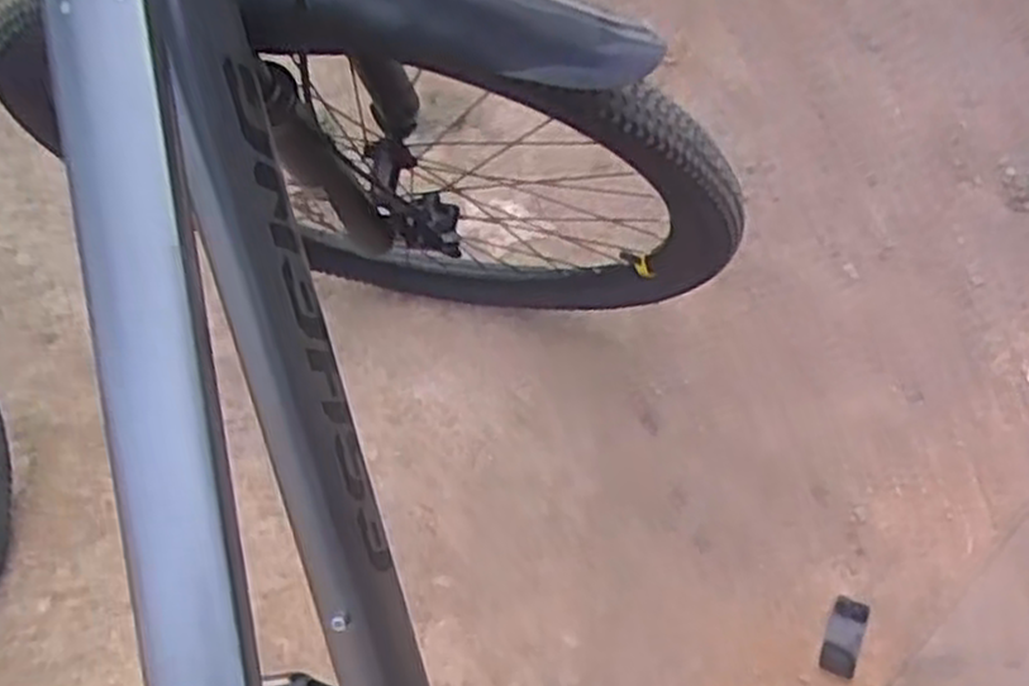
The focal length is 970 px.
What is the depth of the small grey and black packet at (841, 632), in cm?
97.0
